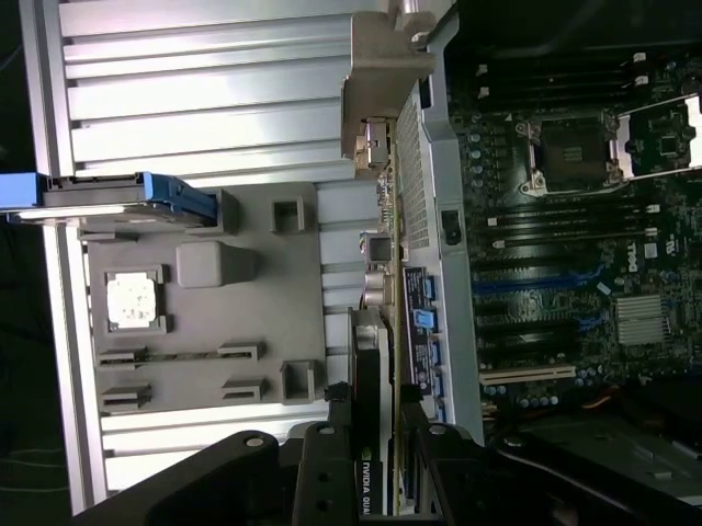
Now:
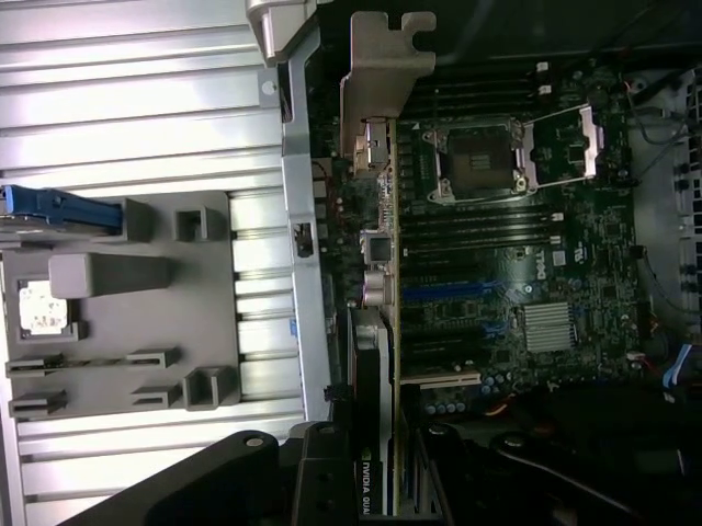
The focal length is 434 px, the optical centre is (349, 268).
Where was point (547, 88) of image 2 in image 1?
[644, 78]
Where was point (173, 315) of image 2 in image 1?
[260, 308]
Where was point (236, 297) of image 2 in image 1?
[323, 290]
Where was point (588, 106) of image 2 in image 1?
[694, 96]
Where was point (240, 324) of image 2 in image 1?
[327, 318]
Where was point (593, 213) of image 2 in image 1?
[686, 205]
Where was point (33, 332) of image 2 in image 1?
[121, 325]
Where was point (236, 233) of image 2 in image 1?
[321, 226]
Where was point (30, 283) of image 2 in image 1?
[117, 275]
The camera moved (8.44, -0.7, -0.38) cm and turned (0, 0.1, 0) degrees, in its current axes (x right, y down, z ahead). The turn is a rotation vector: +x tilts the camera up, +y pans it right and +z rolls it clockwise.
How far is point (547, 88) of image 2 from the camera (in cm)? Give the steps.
In image 1: (644, 78)
Lens distortion: small
Without the rotation = (644, 78) rotated by (0, -0.1, 0) degrees = (643, 78)
Disparity in x = 643 − 547 = 96 px
Pixels from centre = 643 − 349 = 294 px
Depth = (focal length × move right − pixels from centre × move ahead) ÷ disparity = (434 × 8.44 − 294 × (-0.38)) ÷ 96 = (3662.96 − (-111.72)) ÷ 96 = 3774.68 ÷ 96 = 39.3 cm
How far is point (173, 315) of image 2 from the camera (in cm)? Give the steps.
In image 1: (260, 308)
Lens distortion: small
Without the rotation = (260, 308) rotated by (0, -0.1, 0) degrees = (259, 308)
Disparity in x = 259 − 173 = 86 px
Pixels from centre = 259 − 349 = -90 px
Depth = (focal length × move right − pixels from centre × move ahead) ÷ disparity = (434 × 8.44 − (-90) × (-0.38)) ÷ 86 = (3662.96 − 34.2) ÷ 86 = 3628.76 ÷ 86 = 42.2 cm
